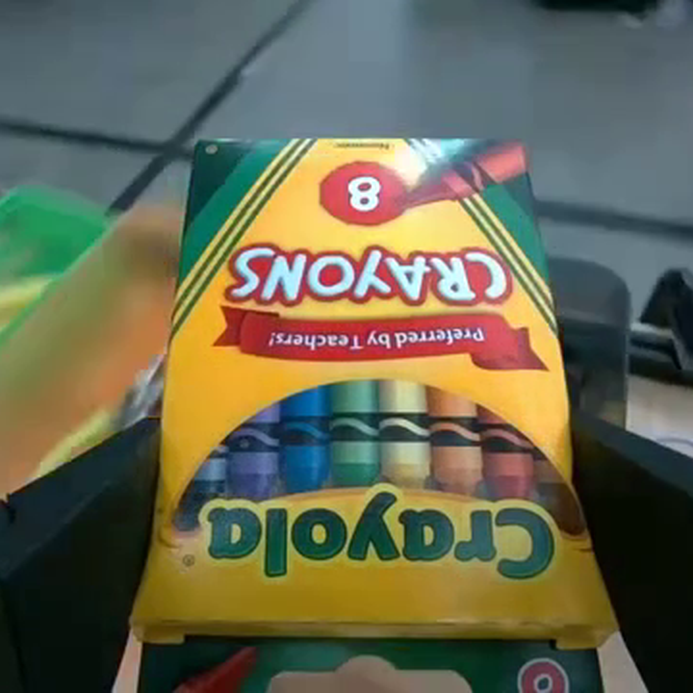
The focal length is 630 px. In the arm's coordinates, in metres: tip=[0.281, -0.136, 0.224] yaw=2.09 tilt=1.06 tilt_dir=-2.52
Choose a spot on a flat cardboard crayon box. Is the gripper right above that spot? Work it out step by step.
Flat cardboard crayon box: pixel (360, 387)
Going straight down, the gripper lands at: (377, 451)
Error right in the picture ≈ -0.001 m
Error up in the picture ≈ 0.004 m
Picture right, in the arm's axes = (cos(yaw), sin(yaw)) = (cos(2.09), sin(2.09)) = (-0.496, 0.868)
Picture up, in the arm's axes = (-sin(yaw), cos(yaw)) = (-0.868, -0.496)
Move = error right * picture right + error up * picture up = -0.001 * (-0.496, 0.868) + 0.004 * (-0.868, -0.496) = (-0.003, -0.003) m
Goal = tip + move = (0.281, -0.136) + (-0.003, -0.003) = (0.278, -0.139) m
Distance to move = sqrt((-0.003)^2 + (-0.003)^2) = 0.004 m
Lined up (within 0.02 m)? 0.004 < 0.02, so yes
